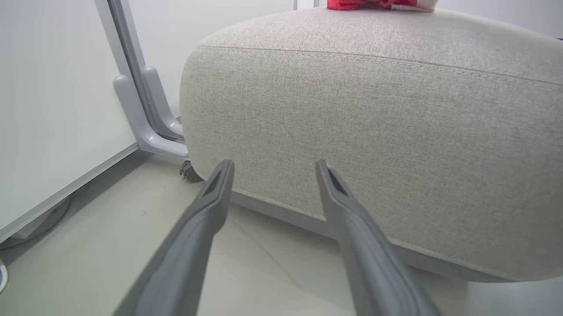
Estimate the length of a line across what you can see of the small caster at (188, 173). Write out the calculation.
Physical size ~ 5.7 cm
Opposite edges: (182, 164), (195, 182)
Size in the image = sqrt((195 - 182)**2 + (182 - 164)**2) = 22 px
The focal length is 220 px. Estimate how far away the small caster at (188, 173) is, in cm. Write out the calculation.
Depth = focal length * physical size / size in the image = 220 * 5.7 / 22 = 57.0 cm
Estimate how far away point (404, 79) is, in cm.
20.1
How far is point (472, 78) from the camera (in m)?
0.185
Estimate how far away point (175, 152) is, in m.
0.545
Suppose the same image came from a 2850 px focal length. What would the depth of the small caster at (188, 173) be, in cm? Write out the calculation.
Depth = focal length * physical size / size in the image = 2850 * 5.7 / 22 = 738.4 cm
